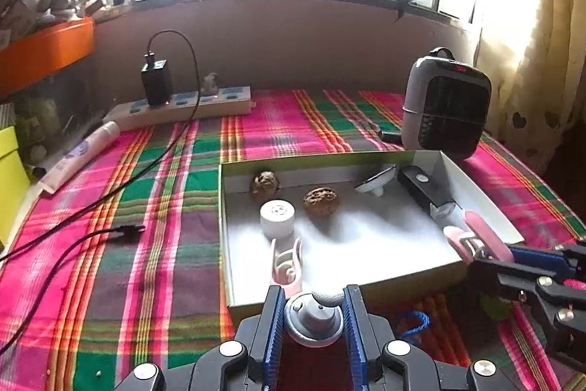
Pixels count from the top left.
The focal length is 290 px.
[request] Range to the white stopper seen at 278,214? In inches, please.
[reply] 8.7
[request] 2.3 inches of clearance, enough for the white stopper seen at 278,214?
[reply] Yes.
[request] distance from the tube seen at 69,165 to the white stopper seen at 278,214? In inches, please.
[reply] 11.7
